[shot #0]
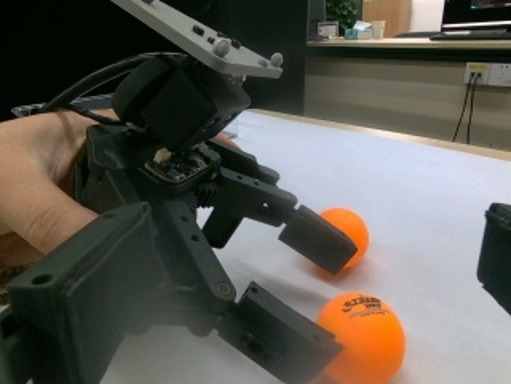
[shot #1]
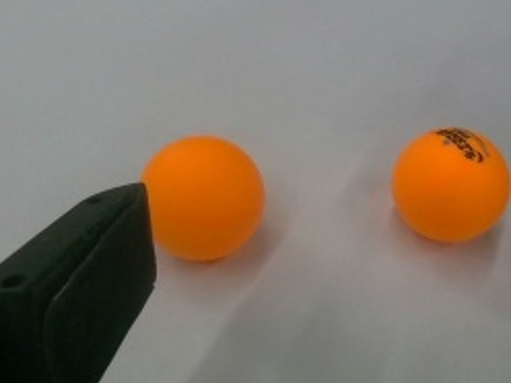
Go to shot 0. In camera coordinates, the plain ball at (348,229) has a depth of 21cm.
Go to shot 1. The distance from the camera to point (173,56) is 24cm.
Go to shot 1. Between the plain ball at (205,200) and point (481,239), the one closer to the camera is the plain ball at (205,200).
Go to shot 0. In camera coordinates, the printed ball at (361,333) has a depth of 13cm.
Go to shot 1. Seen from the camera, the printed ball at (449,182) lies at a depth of 13cm.
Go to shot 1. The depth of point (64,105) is 21cm.
